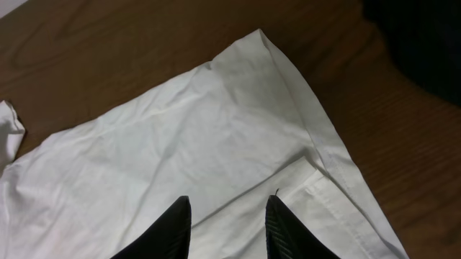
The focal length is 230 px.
Is the dark garment at pixel 418,24 leftwards compared to the claw?

no

Given the gripper's current pointing direction, how far ahead of the fingertips is the dark garment at pixel 418,24?

15.1 centimetres

How close are the fingertips to the white garment at pixel 217,129, distance-wise?

17.6 centimetres

Measure how far the dark garment at pixel 418,24 sits above or below the gripper's centerline in the wrist view.

7.0 centimetres up

